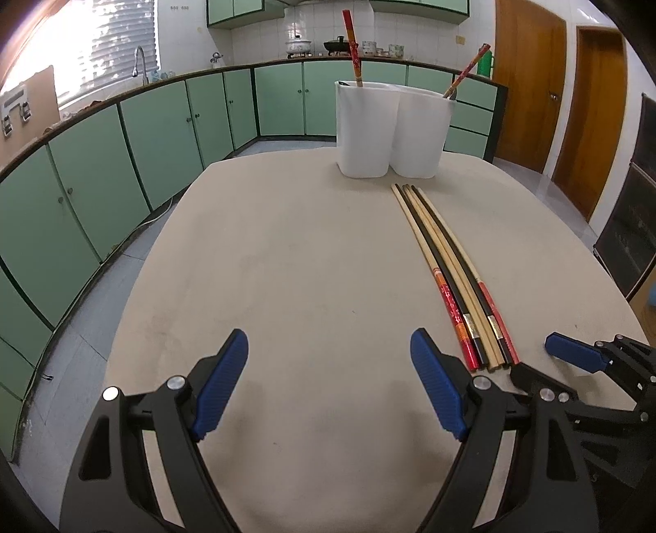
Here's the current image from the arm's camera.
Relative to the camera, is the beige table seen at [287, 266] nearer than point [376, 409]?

No.

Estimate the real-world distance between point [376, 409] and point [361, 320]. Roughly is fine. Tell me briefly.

60mm

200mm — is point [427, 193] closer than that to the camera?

No.

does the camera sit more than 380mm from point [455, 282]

No.

